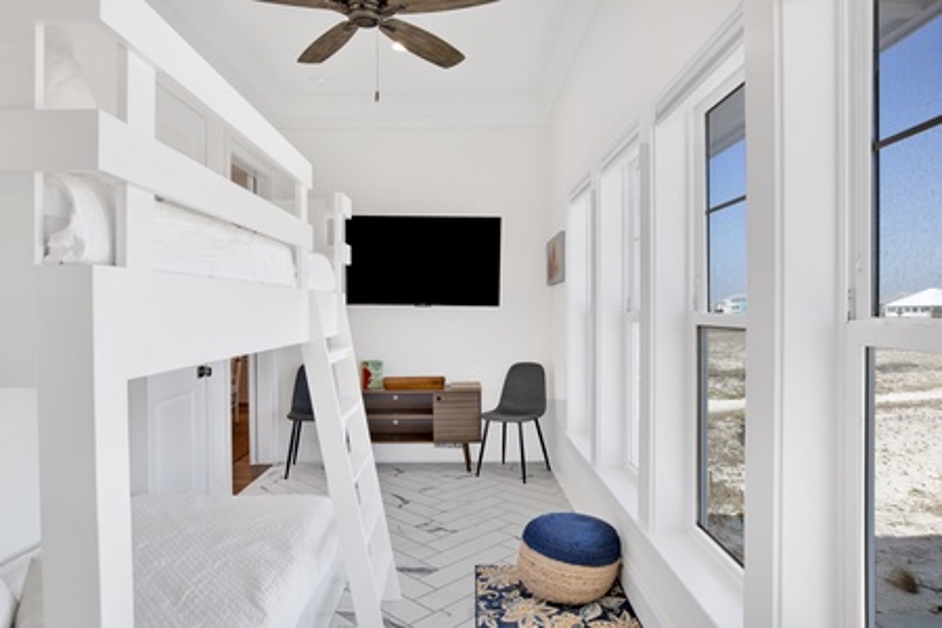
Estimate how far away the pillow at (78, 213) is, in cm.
87.7
